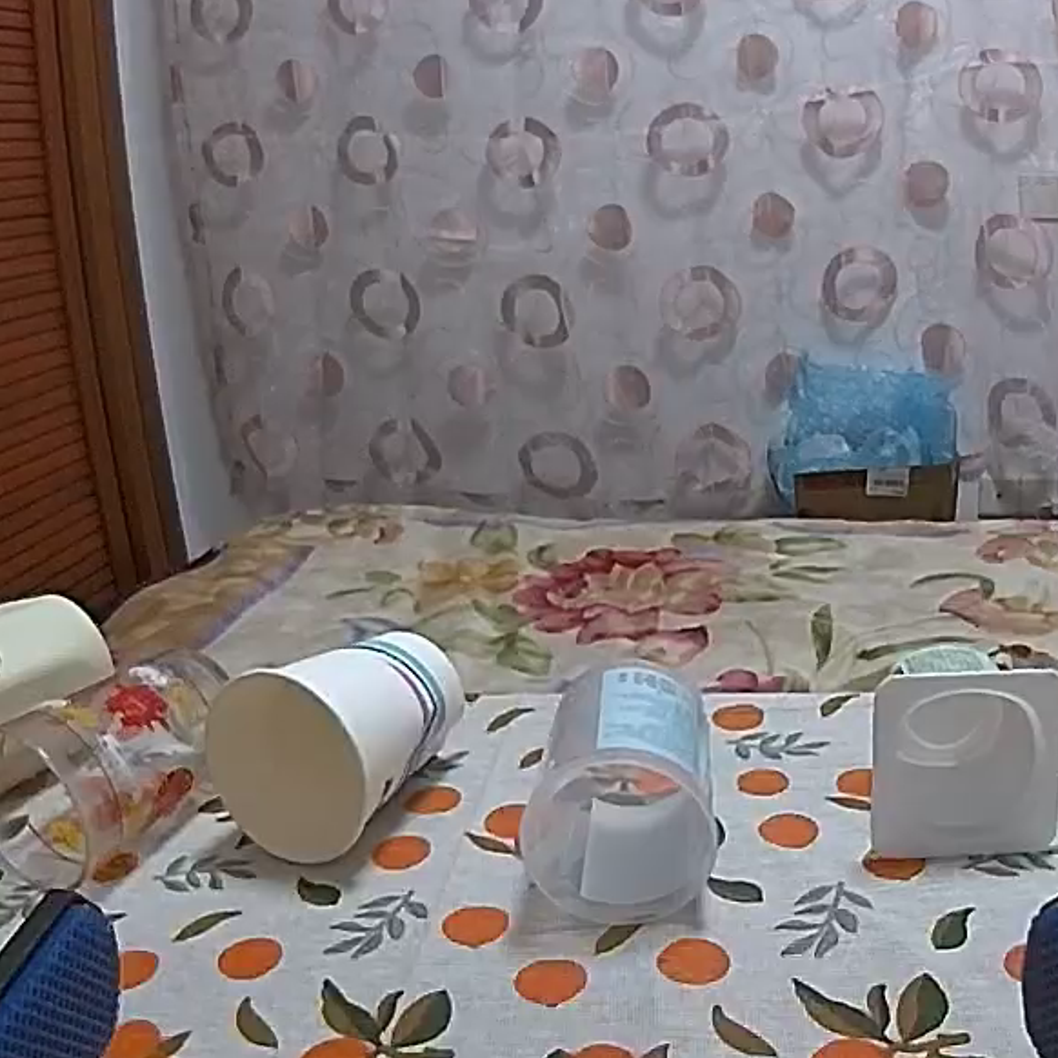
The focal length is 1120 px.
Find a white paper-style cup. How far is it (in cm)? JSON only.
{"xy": [308, 749], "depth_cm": 36.7}
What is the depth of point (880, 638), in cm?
117.6
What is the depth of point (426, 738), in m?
0.409
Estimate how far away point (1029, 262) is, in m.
1.979
